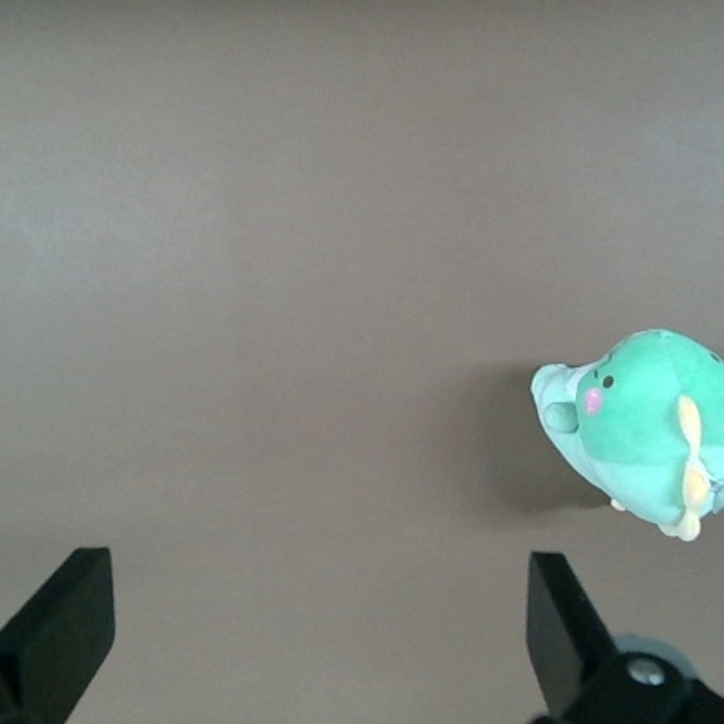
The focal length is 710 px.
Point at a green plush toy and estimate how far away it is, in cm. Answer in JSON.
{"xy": [651, 423], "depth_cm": 42.6}
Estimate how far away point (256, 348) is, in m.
0.611
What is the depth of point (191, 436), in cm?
61.6
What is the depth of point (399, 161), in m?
0.601
